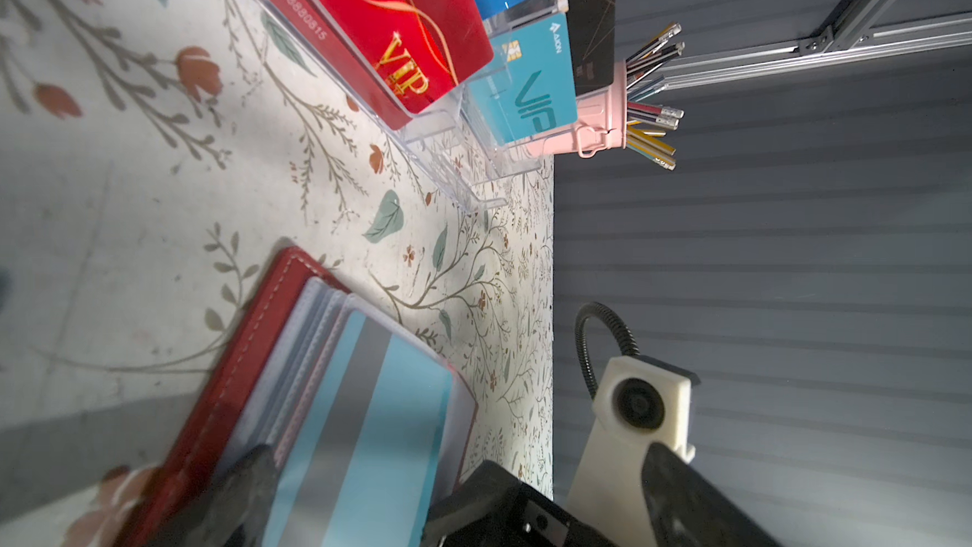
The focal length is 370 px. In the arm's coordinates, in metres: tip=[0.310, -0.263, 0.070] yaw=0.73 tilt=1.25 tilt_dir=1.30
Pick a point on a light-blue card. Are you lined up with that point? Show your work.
Light-blue card: at (373, 438)
Where the gripper would land, going straight down: (328, 444)
Gap right in the picture ≈ 0.014 m
Gap up in the picture ≈ -0.002 m
Picture right, in the arm's axes = (cos(yaw), sin(yaw)) = (cos(0.73), sin(0.73)) = (0.745, 0.667)
Picture up, in the arm's axes = (-sin(yaw), cos(yaw)) = (-0.667, 0.745)
Move = gap right × picture right + gap up × picture up = 0.014 × (0.745, 0.667) + (-0.002) × (-0.667, 0.745) = (0.012, 0.008) m
Target = tip + move = (0.310, -0.263) + (0.012, 0.008) = (0.322, -0.255) m
Length of the move = √(0.012² + 0.008²) = 0.014 m
Lined up (within 0.02 m)? 0.014 < 0.02, so yes
